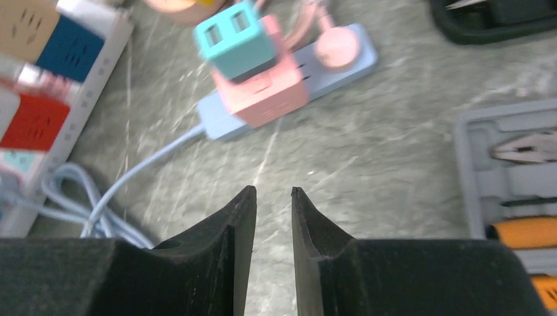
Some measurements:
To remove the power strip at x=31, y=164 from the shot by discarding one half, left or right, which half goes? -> Left.
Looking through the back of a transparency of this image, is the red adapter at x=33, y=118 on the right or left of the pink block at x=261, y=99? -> Right.
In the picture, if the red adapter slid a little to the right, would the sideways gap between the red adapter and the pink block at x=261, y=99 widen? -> No.
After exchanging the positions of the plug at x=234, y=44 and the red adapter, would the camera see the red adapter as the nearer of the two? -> Yes.
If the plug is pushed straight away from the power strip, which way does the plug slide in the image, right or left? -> Right.
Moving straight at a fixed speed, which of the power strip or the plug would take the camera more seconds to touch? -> The power strip.
